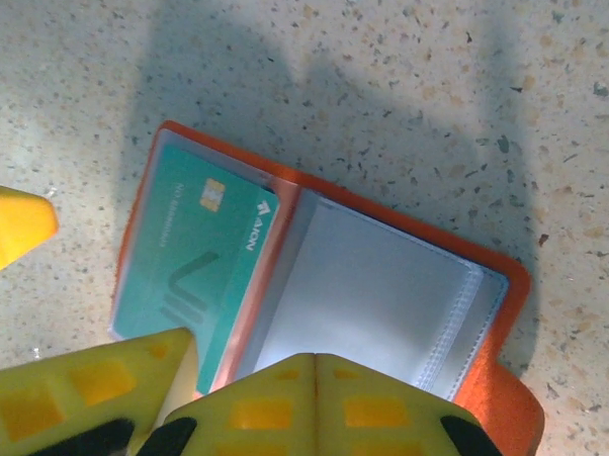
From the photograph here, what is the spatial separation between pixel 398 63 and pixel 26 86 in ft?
0.698

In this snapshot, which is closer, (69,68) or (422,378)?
(422,378)

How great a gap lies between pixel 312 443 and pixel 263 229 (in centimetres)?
8.8

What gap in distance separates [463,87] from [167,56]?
0.415 ft

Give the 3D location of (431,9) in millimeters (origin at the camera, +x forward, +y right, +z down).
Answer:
(122, 40, -69)

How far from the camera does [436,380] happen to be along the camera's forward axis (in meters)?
0.117

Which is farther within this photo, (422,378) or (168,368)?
(422,378)

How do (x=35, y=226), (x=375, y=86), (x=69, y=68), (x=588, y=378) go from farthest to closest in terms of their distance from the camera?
(x=69, y=68), (x=35, y=226), (x=375, y=86), (x=588, y=378)

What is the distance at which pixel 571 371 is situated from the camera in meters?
0.109

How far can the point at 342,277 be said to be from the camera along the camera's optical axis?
0.418 ft

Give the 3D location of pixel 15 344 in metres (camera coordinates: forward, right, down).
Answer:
(0.239, -0.174, 0.070)

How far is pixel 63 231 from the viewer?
214 millimetres

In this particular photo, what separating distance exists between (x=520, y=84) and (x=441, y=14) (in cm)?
3.3

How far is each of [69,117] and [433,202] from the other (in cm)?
19.1

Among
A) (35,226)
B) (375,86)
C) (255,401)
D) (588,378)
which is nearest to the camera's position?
(255,401)

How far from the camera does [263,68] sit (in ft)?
0.497

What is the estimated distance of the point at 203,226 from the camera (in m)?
0.149

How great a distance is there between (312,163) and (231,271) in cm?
4.9

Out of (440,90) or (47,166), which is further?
(47,166)

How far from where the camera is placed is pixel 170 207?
0.511 ft

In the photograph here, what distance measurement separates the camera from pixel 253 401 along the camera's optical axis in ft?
0.233

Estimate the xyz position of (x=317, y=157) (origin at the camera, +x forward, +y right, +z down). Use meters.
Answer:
(0.142, 0.005, -0.025)

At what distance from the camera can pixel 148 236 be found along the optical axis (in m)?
0.162
